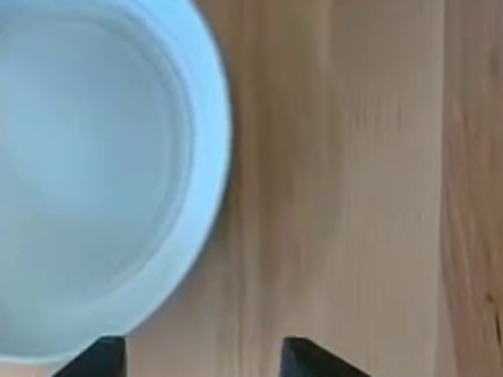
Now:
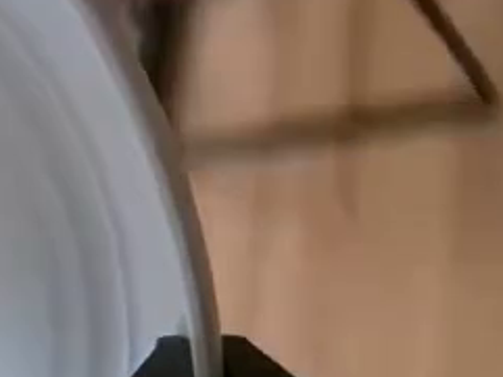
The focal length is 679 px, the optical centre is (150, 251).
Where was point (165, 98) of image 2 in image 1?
out of view
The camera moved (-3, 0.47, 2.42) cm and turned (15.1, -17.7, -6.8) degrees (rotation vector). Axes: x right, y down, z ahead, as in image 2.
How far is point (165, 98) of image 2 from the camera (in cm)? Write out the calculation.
Match in image 1: out of view, so can't triangulate
Depth by eye ≈ 43.3 cm
